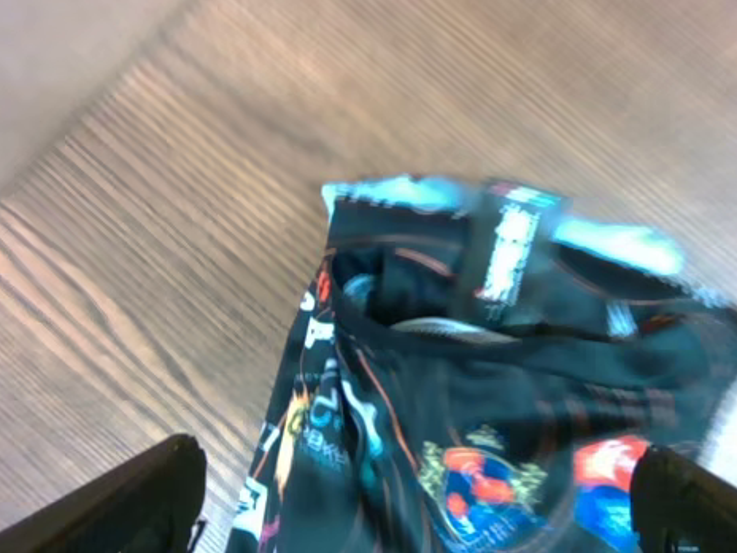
So how far away from us is point (706,361) in this picture in centimeters? -> 18.2 cm
So how far away from us is point (694,139) in this picture in centimeters? -> 24.3 cm
So how far away from us is point (43,437) in this picture in centimeters? -> 25.8 cm
So how far away from us is point (709,64) in this picture in centimeters? -> 24.5 cm
